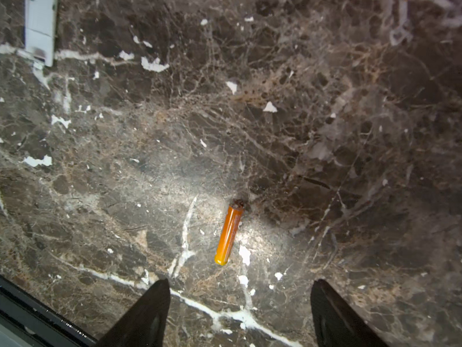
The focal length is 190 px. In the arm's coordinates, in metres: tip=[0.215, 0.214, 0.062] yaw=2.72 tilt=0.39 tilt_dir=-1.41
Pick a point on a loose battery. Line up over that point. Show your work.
Loose battery: pixel (229, 234)
Where the gripper would land: (251, 242)
Gap right in the image ≈ -0.014 m
Gap up in the image ≈ 0.009 m
Image right, in the arm's axes = (cos(yaw), sin(yaw)) = (cos(2.72), sin(2.72)) = (-0.912, 0.409)
Image up, in the arm's axes = (-sin(yaw), cos(yaw)) = (-0.409, -0.912)
Move = gap right × image right + gap up × image up = -0.014 × (-0.912, 0.409) + 0.009 × (-0.409, -0.912) = (0.009, -0.014) m
Goal = tip + move = (0.215, 0.214) + (0.009, -0.014) = (0.224, 0.200) m
Length of the move = √(0.009² + (-0.014)²) = 0.017 m
Lined up to begin with (within 0.02 m)? 0.017 < 0.02, so yes
